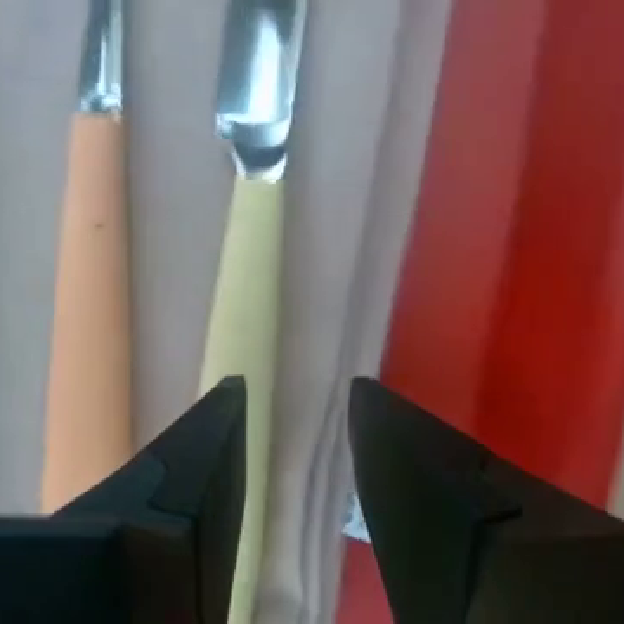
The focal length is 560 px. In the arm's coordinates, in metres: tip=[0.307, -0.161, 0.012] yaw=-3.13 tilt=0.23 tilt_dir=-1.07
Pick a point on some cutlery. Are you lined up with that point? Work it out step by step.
Cutlery: pixel (257, 262)
Spot straight below the gripper: (301, 396)
Error right in the image ~ -0.009 m
Error up in the image ~ 0.027 m
Image right, in the arm's axes = (cos(yaw), sin(yaw)) = (cos(-3.13), sin(-3.13)) = (-1.000, -0.012)
Image up, in the arm's axes = (-sin(yaw), cos(yaw)) = (0.012, -1.000)
Move = error right * image right + error up * image up = -0.009 * (-1.000, -0.012) + 0.027 * (0.012, -1.000) = (0.009, -0.027) m
Target = tip + move = (0.307, -0.161) + (0.009, -0.027) = (0.316, -0.188) m
Distance to move = sqrt(0.009**2 + (-0.027)**2) = 0.028 m
Lined up (within 0.02 m)? 0.028 >= 0.02, so no
